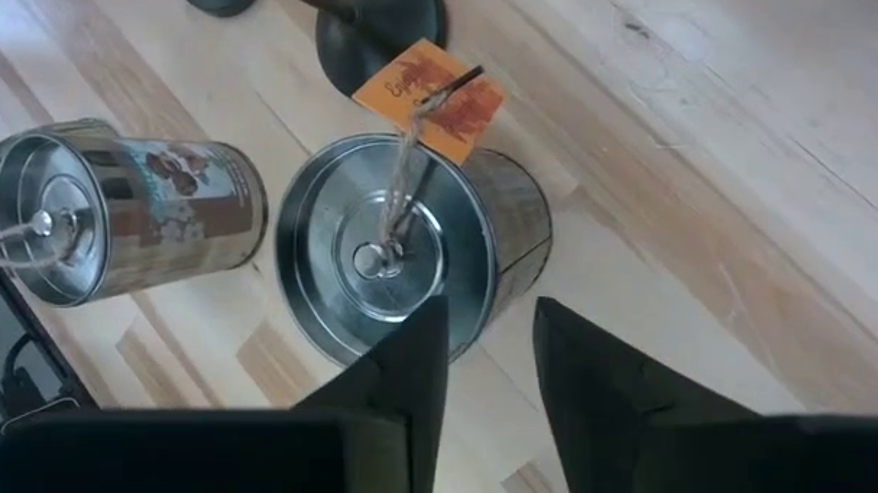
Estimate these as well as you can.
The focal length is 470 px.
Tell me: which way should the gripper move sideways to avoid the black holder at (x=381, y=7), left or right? right
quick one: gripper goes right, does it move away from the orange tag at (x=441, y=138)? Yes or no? Yes
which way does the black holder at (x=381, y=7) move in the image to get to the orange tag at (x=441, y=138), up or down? down
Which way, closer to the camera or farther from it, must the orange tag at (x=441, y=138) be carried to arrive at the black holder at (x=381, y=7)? farther
